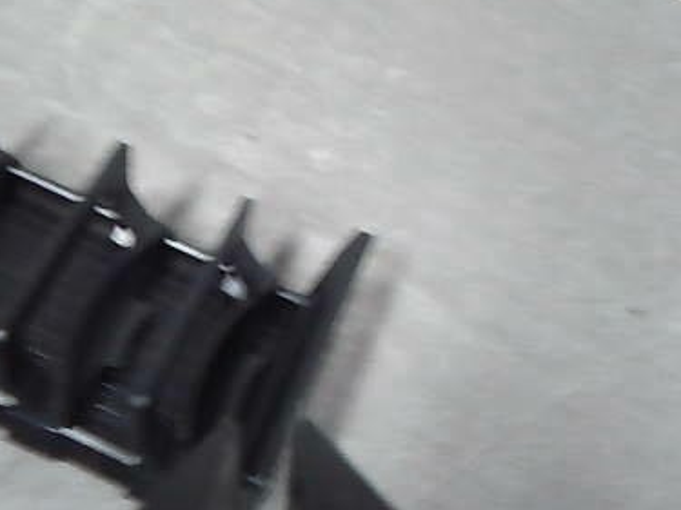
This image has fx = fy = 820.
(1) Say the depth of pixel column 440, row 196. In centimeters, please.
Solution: In camera coordinates, pixel column 440, row 196 has a depth of 46.0 centimeters.
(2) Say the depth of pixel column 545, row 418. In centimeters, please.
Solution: In camera coordinates, pixel column 545, row 418 has a depth of 40.1 centimeters.
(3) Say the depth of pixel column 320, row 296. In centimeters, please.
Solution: In camera coordinates, pixel column 320, row 296 has a depth of 33.3 centimeters.
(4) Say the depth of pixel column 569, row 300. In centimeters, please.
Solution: In camera coordinates, pixel column 569, row 300 has a depth of 44.4 centimeters.
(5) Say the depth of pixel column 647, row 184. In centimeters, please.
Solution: In camera coordinates, pixel column 647, row 184 has a depth of 50.5 centimeters.
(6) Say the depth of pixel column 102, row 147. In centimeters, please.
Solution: In camera coordinates, pixel column 102, row 147 has a depth of 42.0 centimeters.
